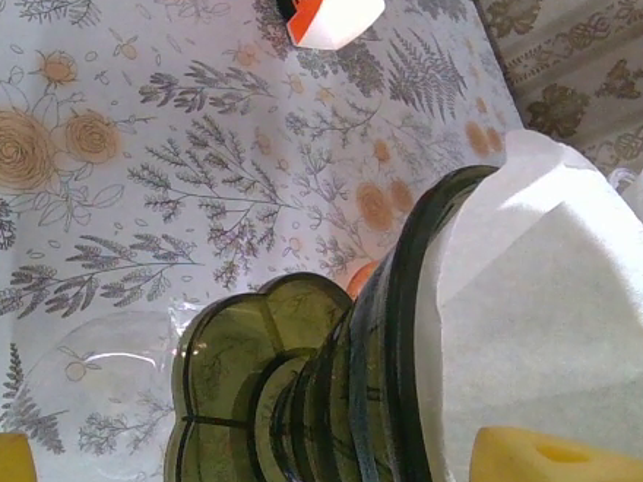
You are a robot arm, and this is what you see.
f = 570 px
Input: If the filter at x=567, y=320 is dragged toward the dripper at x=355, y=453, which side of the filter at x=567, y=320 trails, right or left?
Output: right
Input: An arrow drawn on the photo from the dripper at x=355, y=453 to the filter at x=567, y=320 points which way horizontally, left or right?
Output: right
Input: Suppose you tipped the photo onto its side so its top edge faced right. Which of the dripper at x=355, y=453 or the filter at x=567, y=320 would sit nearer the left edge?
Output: the dripper
